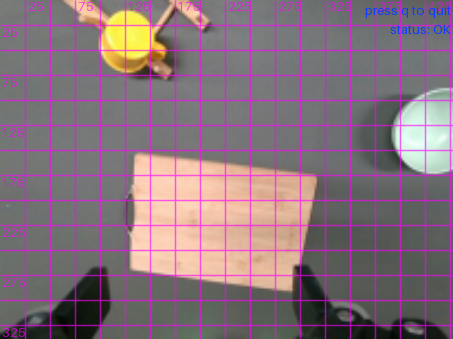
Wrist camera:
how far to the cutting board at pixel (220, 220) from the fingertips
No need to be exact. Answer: About 43cm
